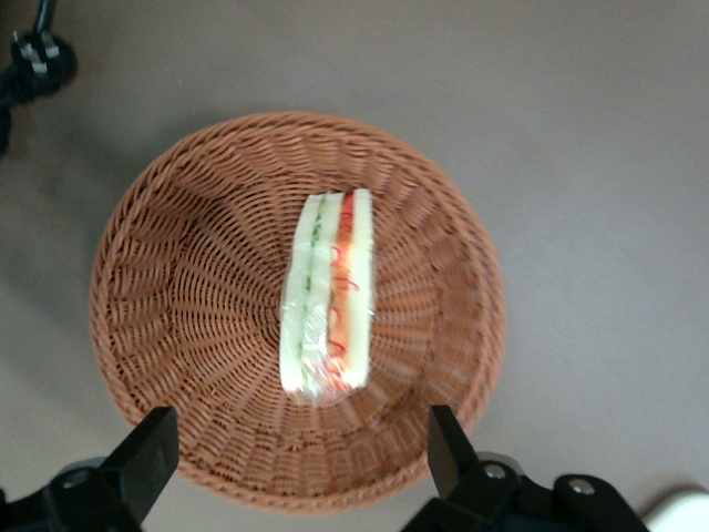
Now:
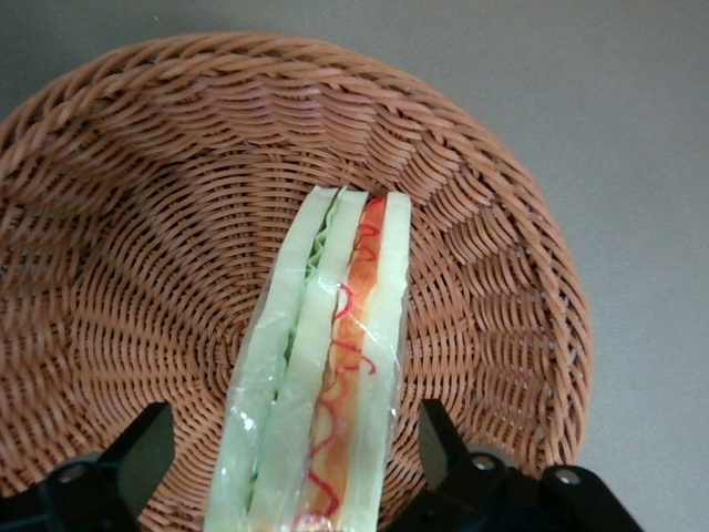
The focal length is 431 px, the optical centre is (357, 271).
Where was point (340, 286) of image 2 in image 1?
[333, 248]
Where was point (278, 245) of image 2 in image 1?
[293, 235]
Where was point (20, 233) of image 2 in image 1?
[138, 257]
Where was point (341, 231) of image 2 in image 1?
[330, 218]
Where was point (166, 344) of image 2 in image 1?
[233, 315]
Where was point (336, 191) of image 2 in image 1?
[323, 195]
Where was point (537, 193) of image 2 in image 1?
[443, 173]
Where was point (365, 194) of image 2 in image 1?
[341, 194]
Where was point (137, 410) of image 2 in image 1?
[222, 363]
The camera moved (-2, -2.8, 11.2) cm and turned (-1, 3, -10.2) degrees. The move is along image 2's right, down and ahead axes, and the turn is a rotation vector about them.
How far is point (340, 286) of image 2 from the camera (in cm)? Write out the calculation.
Match in image 1: (333, 248)
Lens distortion: small
With the camera's turn undone = (333, 248) rotated by (1, -3, 10.2) degrees = (316, 234)
Parallax in y = 234 - 286 = -52 px
Pixels from centre = 234 - 271 = -37 px
Depth = (focal length · move down - pixels from centre · move ahead) / parallax = (431 · (-2.8) - (-37) · 11.2) / (-52) = (-1206.8 - (-414.4)) / (-52) = -792.4 / (-52) = 15.2 cm
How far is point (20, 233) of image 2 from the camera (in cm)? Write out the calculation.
Match in image 1: (138, 257)
Lens distortion: small
With the camera's turn undone = (138, 257) rotated by (1, -3, 10.2) degrees = (115, 207)
Parallax in x = 115 - 20 = 95 px
Pixels from centre = 115 - 357 = -242 px
Depth = (focal length · move right - pixels from centre · move ahead) / parallax = (431 · (-2) - (-242) · 11.2) / 95 = (-862 - (-2710.4)) / 95 = 1848.4 / 95 = 19.5 cm
